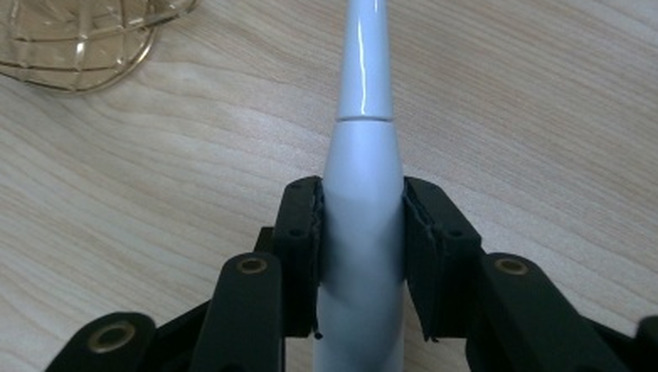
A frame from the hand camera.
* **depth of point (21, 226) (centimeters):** 14.3
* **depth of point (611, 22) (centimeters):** 13.6
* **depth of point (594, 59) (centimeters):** 13.5
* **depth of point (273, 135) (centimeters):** 14.0
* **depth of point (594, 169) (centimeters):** 12.9
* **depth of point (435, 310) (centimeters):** 7.7
